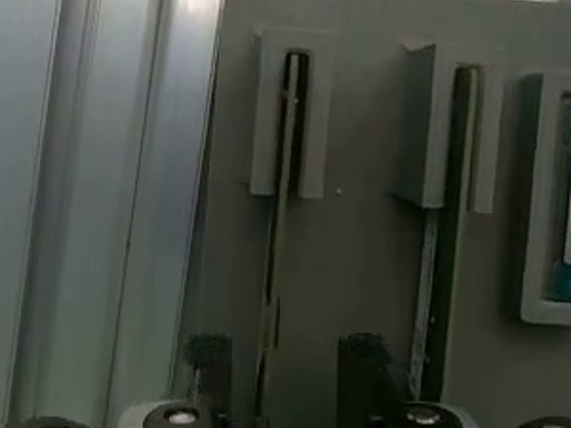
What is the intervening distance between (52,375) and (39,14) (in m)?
0.090

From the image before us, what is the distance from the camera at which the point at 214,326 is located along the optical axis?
0.182 meters

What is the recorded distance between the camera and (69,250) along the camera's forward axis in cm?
18.5

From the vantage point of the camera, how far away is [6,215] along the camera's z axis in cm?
18.3

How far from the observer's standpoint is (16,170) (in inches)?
7.15

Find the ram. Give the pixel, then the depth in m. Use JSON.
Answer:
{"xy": [280, 215], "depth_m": 0.163}

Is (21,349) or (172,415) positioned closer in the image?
(172,415)

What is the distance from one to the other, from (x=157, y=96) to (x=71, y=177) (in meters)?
0.029

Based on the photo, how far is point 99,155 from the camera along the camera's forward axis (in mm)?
183

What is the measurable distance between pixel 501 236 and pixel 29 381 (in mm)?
121

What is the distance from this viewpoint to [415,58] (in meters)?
0.172

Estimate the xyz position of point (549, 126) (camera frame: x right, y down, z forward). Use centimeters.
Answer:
(6.0, -2.0, 17.3)

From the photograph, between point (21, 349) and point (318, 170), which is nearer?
point (318, 170)

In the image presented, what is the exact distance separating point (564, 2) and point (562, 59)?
1.4 cm

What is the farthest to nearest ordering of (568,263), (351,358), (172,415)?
1. (568,263)
2. (351,358)
3. (172,415)

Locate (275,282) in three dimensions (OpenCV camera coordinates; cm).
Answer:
(-0.3, 1.5, 17.1)

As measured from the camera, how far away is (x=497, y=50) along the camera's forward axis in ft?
0.587

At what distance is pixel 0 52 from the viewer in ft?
0.583
